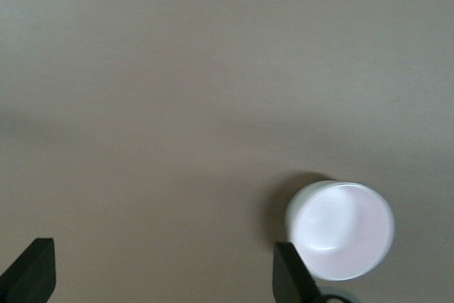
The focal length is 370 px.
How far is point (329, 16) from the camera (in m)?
0.44
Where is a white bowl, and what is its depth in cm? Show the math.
Location: (339, 222)
Edge pixels: (314, 183), (369, 270)
Span in pixels = sqrt((369 - 314)^2 + (270 - 183)^2) = 103 px
Physical span ≈ 12.5 cm
Depth = focal length * physical span / span in pixels = 370 * 12.5 / 103 = 44.9 cm
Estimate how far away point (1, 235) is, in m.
0.45
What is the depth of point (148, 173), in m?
0.45
